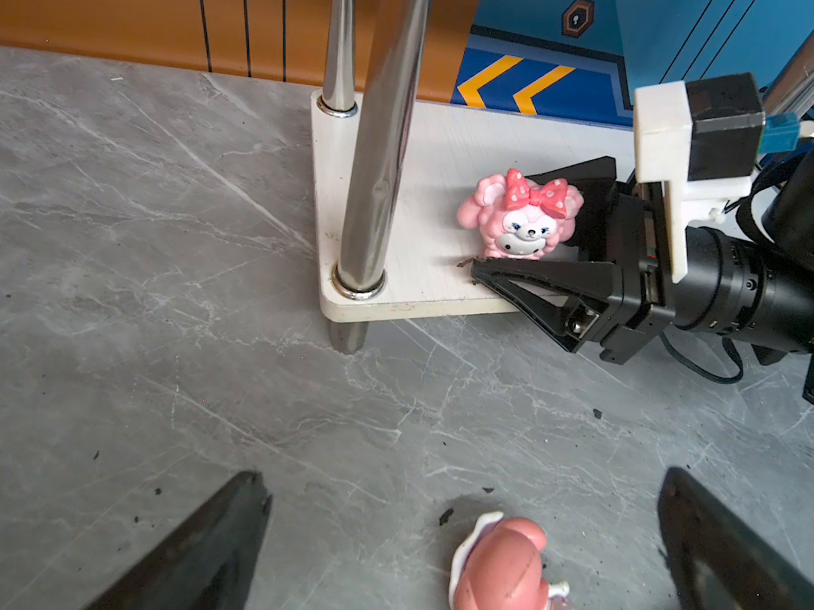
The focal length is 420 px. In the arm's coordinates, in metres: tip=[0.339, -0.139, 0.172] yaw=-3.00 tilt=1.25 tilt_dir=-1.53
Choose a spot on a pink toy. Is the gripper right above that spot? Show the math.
Pink toy: pixel (524, 215)
Where the gripper would land: (357, 601)
Offset right in the picture ≈ 0.049 m
Offset up in the picture ≈ 0.146 m
Picture right, in the arm's axes = (cos(yaw), sin(yaw)) = (cos(-3.00), sin(-3.00)) = (-0.990, -0.141)
Picture up, in the arm's axes = (-sin(yaw), cos(yaw)) = (0.141, -0.990)
Move = offset right * picture right + offset up * picture up = 0.049 * (-0.990, -0.141) + 0.146 * (0.141, -0.990) = (-0.028, -0.151) m
New position = tip + move = (0.339, -0.139) + (-0.028, -0.151) = (0.311, -0.290) m
Length of the move = sqrt((-0.028)^2 + (-0.151)^2) = 0.154 m
Lined up (within 0.02 m)? 0.154 >= 0.02, so no
